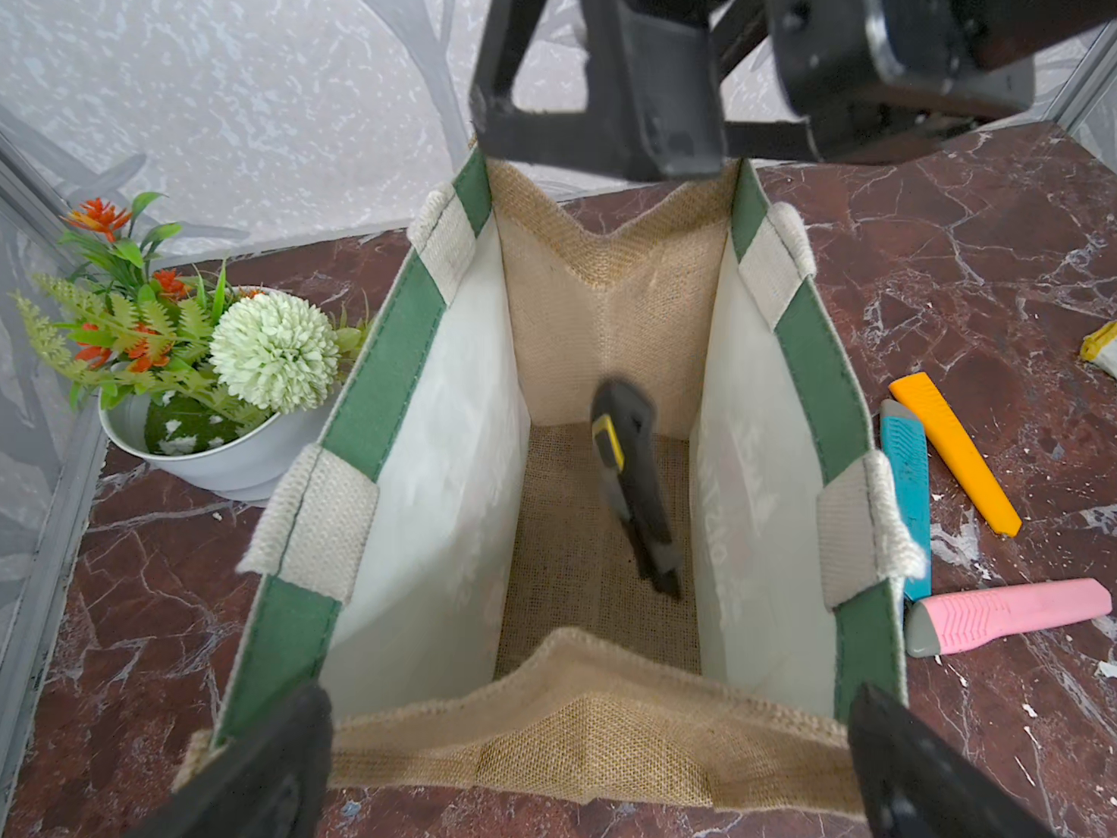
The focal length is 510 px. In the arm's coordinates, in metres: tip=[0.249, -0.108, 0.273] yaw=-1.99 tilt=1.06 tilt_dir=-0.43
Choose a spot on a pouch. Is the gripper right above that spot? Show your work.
Pouch: pixel (391, 390)
Where the gripper would land: (587, 764)
Gap right in the picture ≈ -0.077 m
Gap up in the picture ≈ 0.106 m
Picture right, in the arm's axes = (cos(yaw), sin(yaw)) = (cos(-1.99), sin(-1.99)) = (-0.407, -0.913)
Picture up, in the arm's axes = (-sin(yaw), cos(yaw)) = (0.913, -0.407)
Move = gap right × picture right + gap up × picture up = -0.077 × (-0.407, -0.913) + 0.106 × (0.913, -0.407) = (0.128, 0.027) m
New position = tip + move = (0.249, -0.108) + (0.128, 0.027) = (0.377, -0.081) m
Distance to move = √(0.128² + 0.027²) = 0.131 m
Lined up (within 0.02 m)? 0.131 ≥ 0.02, so no
